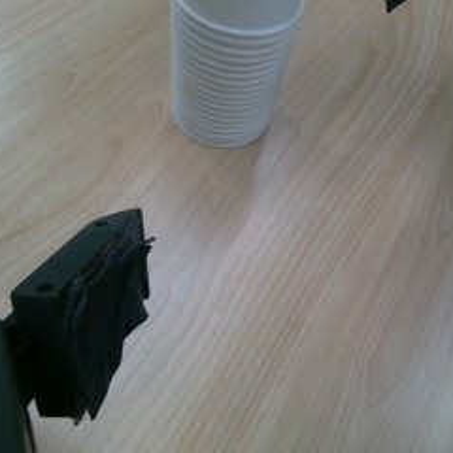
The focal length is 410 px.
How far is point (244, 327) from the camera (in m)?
0.23
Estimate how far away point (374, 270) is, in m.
0.27
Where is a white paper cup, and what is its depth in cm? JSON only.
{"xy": [231, 33], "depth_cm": 20.7}
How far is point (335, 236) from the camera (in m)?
0.27
